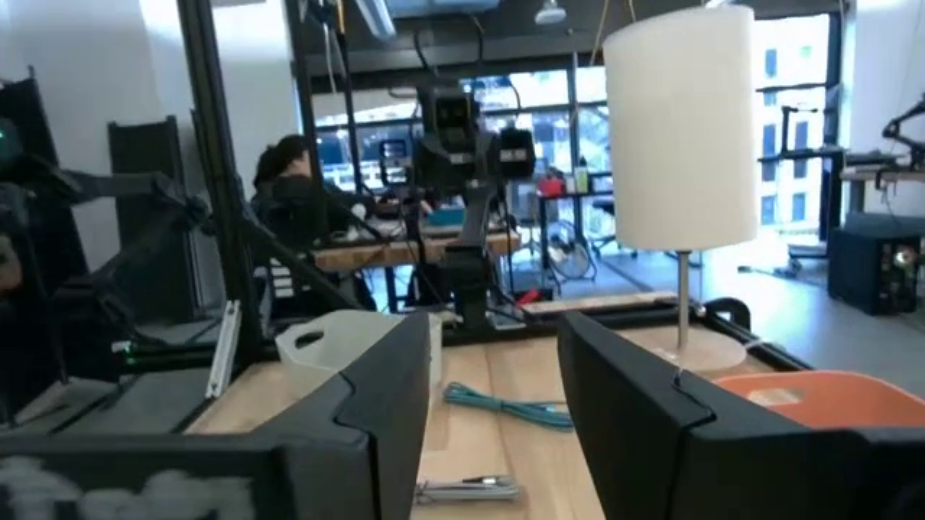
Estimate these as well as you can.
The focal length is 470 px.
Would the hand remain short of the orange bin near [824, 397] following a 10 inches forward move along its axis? nope
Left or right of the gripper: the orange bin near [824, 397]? right
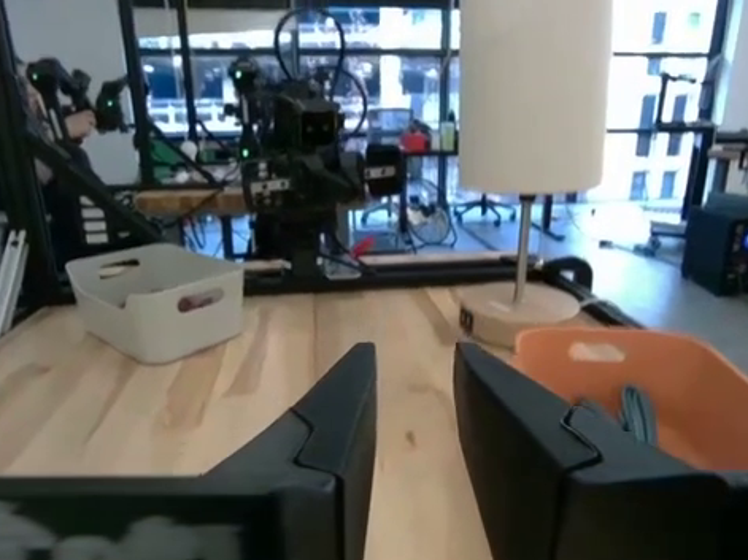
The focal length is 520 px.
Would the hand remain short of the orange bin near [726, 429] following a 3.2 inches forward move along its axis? yep
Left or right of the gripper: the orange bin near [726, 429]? right
